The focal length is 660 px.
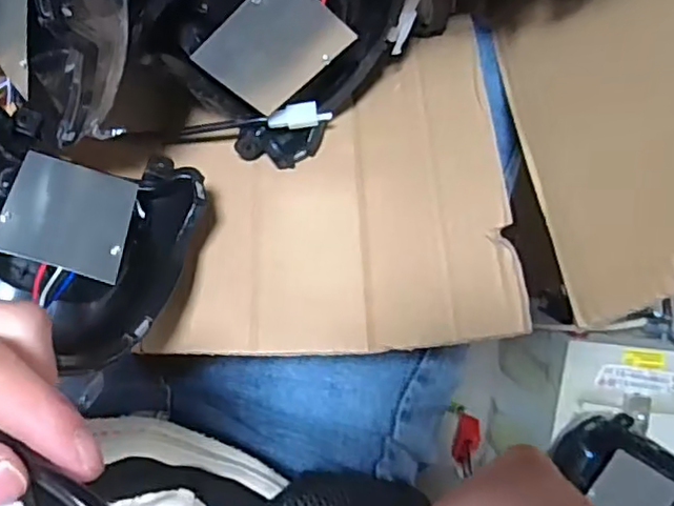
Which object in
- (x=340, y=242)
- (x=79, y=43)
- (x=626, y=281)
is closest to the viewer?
(x=79, y=43)

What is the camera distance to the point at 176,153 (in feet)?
1.341

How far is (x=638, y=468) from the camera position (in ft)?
2.287

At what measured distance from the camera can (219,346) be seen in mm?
366

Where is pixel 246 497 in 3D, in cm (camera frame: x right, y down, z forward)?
(-4.7, 12.0, 33.6)

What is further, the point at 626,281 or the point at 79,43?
the point at 626,281

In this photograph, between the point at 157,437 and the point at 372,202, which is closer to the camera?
the point at 157,437

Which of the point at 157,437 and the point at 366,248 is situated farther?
the point at 366,248

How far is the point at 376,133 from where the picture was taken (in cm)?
41.2

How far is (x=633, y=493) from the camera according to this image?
0.698 meters

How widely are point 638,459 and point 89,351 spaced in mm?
567

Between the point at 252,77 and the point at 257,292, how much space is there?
0.124 m

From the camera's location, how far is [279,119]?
39.5 cm

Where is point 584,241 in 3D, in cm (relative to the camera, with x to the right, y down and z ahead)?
(11.3, -0.7, 34.1)

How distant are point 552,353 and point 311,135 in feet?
1.473

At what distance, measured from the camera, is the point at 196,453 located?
1.119 feet

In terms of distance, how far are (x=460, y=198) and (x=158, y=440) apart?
0.674 ft

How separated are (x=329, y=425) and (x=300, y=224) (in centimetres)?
12.2

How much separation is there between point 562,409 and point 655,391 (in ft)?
0.301

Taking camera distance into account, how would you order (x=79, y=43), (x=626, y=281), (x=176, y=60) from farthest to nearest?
(x=176, y=60)
(x=626, y=281)
(x=79, y=43)

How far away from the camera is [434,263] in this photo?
36.8cm

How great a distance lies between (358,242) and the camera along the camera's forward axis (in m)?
0.390

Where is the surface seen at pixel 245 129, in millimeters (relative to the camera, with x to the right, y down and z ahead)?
(-58, -77, 401)
